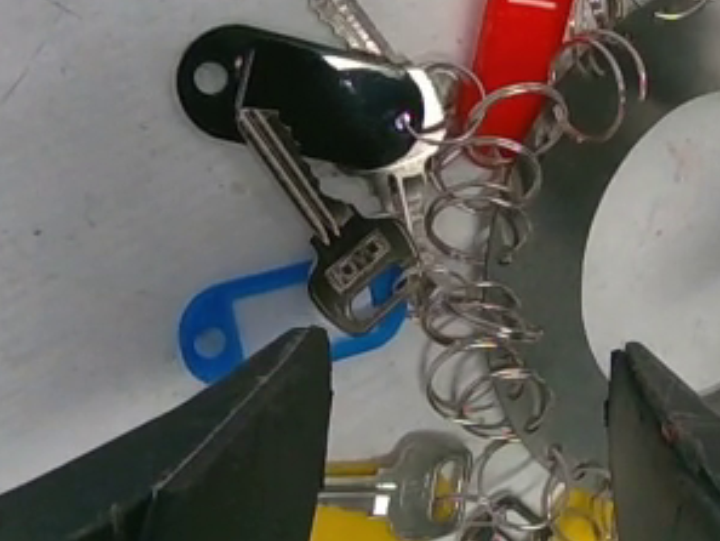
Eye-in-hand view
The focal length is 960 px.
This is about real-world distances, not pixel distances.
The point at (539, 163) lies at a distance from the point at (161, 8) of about 9 centimeters.
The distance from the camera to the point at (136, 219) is 19 centimeters.
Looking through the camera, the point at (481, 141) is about 20 centimeters away.
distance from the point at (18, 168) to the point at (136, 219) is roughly 2 centimeters
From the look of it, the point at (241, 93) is 18 centimeters from the camera.
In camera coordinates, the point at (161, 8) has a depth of 18 centimeters.
